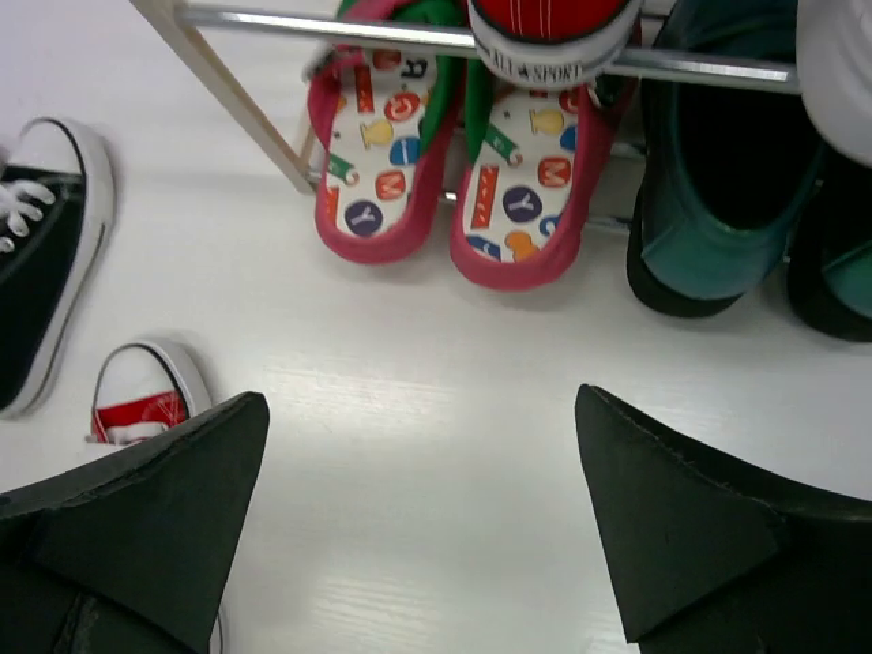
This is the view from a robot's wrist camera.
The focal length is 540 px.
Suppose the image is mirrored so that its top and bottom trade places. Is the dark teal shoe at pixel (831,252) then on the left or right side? Right.
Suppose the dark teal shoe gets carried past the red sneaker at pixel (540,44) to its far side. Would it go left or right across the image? Left.
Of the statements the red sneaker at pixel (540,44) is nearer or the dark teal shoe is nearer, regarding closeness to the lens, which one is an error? The dark teal shoe is nearer.
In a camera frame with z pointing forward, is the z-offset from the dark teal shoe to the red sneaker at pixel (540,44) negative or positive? Negative.
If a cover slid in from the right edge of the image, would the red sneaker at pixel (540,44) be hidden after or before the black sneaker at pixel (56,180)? Before.
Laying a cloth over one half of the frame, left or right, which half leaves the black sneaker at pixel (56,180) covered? Left.
